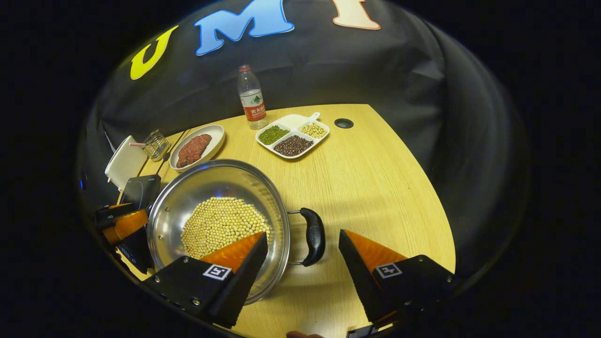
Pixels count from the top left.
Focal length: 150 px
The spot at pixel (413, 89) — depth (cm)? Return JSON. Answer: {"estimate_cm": 33.8}
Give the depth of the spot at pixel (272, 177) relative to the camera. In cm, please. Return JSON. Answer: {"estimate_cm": 29.3}
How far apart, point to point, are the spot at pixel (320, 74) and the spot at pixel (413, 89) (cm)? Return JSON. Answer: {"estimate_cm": 34.0}
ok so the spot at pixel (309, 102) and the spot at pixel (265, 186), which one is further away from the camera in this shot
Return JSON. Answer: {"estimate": "spot at pixel (309, 102)"}
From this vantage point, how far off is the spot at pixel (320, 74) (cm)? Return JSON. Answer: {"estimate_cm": 38.6}
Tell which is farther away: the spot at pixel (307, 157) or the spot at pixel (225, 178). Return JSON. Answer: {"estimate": "spot at pixel (307, 157)"}
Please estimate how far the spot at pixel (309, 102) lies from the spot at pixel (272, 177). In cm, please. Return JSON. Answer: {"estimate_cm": 35.5}
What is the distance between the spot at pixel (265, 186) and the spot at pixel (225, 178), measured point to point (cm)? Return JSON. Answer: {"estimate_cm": 10.0}
